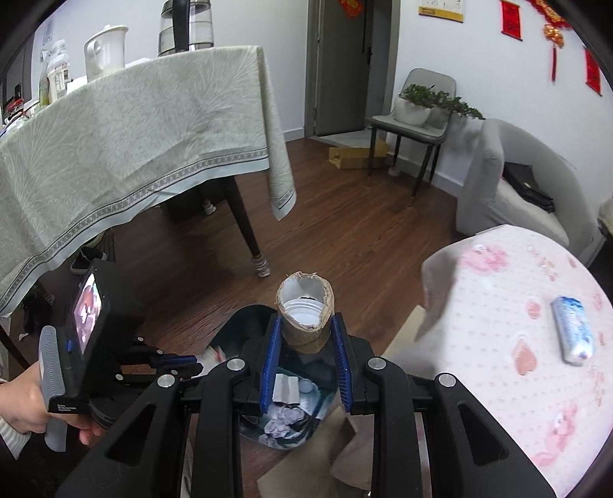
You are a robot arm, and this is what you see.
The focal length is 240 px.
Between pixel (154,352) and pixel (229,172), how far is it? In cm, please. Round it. About 39cm, straight-line.
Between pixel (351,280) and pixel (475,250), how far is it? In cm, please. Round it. About 66cm, straight-line.
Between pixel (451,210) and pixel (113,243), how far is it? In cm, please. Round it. About 199cm, straight-line.
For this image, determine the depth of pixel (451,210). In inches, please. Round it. Somewhere near 49in.
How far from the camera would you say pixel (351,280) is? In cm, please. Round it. 85cm, roughly.
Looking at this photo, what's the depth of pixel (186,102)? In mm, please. Looks like 316mm.
